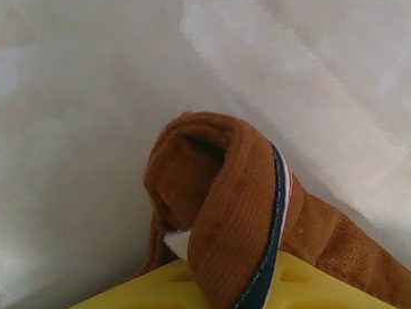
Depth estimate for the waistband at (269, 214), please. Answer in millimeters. 72 mm
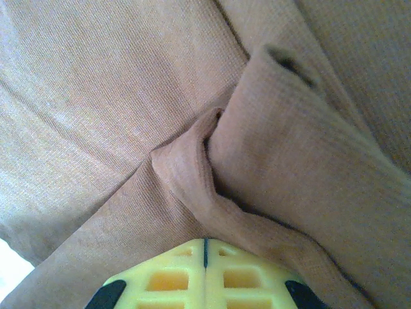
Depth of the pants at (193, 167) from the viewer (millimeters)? 82 mm
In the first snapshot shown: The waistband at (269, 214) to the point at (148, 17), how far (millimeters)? 45 mm
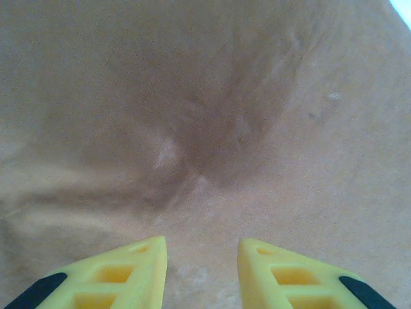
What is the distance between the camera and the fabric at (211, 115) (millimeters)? 142 mm
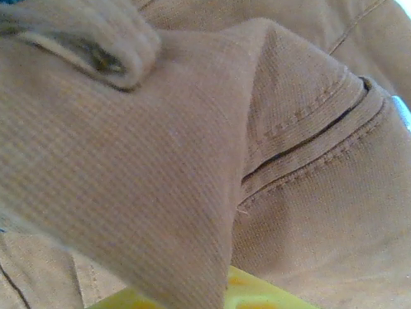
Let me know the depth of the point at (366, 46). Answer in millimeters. 174 mm
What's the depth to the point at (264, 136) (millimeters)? 121 mm
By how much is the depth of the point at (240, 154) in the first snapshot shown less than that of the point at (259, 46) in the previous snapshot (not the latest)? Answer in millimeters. 67 mm
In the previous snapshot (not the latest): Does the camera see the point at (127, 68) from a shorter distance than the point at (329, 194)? yes
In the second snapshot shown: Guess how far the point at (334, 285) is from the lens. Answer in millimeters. 68 mm
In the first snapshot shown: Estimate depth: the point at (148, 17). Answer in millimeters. 87 mm
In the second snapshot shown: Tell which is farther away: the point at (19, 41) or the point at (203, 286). the point at (19, 41)
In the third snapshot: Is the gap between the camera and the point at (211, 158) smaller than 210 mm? yes
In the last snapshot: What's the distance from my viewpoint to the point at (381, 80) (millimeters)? 176 mm
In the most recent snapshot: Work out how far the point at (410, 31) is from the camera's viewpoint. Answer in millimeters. 173 mm
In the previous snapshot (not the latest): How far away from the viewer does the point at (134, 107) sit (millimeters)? 132 mm
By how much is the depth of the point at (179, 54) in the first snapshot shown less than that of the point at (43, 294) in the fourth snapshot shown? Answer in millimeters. 49 mm
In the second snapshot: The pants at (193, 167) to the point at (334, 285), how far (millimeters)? 52 mm
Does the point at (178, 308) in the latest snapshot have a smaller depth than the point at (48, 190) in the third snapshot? yes
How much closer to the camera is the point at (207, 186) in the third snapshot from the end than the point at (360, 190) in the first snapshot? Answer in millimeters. 29 mm
